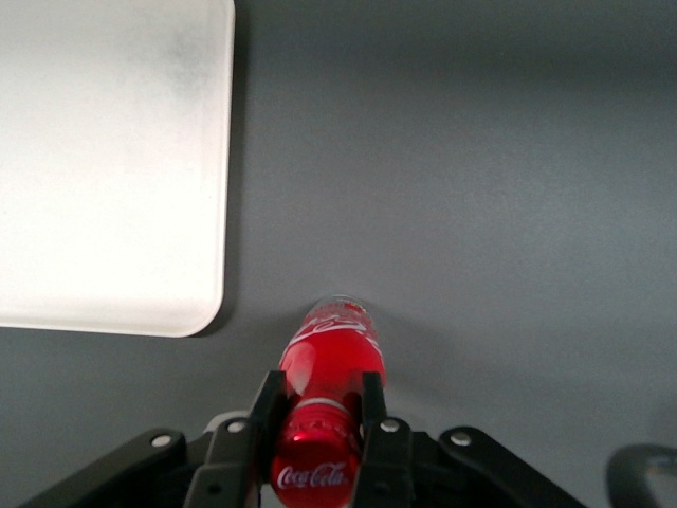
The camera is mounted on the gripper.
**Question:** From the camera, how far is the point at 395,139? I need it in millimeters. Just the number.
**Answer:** 293

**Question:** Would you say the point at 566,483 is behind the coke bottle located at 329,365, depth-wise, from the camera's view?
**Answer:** Yes.

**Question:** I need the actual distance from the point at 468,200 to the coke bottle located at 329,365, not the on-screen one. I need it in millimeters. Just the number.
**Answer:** 178

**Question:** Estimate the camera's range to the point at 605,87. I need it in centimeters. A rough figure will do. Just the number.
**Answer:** 29

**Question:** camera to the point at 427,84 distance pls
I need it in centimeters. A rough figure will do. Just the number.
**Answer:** 29

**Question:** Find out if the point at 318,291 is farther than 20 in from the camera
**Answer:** No.

